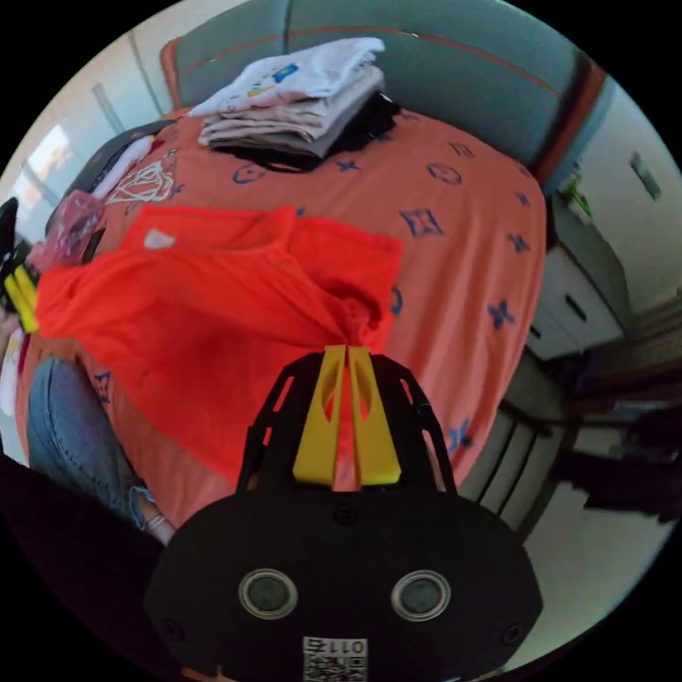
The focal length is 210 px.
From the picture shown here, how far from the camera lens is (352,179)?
0.29 m

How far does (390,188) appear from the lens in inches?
11.12

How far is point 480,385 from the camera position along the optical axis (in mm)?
206

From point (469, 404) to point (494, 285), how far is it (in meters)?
0.16

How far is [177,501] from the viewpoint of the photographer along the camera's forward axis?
0.18m

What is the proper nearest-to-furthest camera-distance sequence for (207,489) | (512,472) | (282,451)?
(282,451), (207,489), (512,472)

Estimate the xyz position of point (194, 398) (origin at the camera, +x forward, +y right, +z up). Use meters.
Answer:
(0.208, -0.169, -0.066)

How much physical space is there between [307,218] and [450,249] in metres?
0.20

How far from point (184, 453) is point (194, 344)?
0.443 ft

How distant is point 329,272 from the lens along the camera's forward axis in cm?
24.0

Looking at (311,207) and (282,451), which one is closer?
(282,451)

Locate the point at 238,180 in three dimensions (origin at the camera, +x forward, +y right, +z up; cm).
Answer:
(30.1, -18.5, 29.4)

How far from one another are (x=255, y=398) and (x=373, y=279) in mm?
184

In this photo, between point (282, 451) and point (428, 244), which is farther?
point (428, 244)

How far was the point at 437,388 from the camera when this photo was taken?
205mm

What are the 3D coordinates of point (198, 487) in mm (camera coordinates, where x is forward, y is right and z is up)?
(187, -173, -175)

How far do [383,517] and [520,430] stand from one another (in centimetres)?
106.7

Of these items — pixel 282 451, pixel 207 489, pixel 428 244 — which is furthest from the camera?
pixel 428 244

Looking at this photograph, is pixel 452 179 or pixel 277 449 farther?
pixel 452 179

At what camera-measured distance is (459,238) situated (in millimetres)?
254

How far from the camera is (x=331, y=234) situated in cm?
25.4

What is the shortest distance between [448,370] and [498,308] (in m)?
0.11

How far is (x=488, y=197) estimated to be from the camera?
0.28 m
